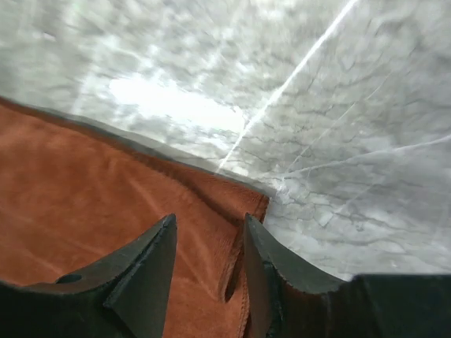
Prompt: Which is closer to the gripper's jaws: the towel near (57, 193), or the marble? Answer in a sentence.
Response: Relative to the fingertips, the closer of the towel and the marble is the marble.

